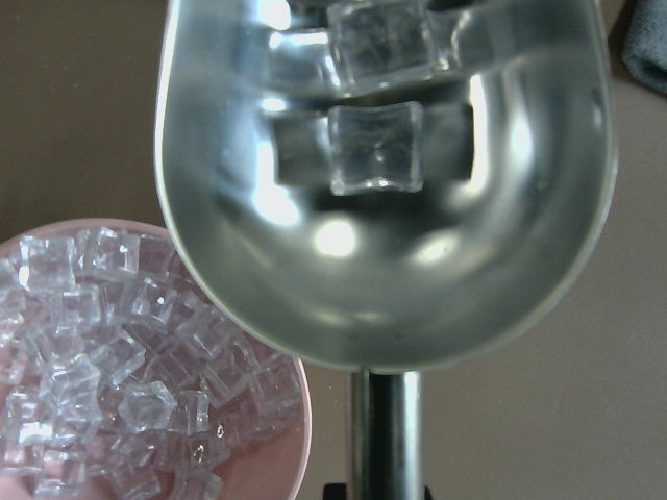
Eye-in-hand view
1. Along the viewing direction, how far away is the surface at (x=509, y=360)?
32.9 centimeters
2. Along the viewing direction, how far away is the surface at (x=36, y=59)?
30.9 centimeters
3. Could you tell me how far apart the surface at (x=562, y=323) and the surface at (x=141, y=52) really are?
32.8 centimeters
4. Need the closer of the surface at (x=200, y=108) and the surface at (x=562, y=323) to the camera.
The surface at (x=200, y=108)
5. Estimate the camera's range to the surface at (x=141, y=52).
30.7 centimeters
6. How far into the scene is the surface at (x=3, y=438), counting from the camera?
26.3 centimeters
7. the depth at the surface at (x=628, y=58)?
29.3 centimeters
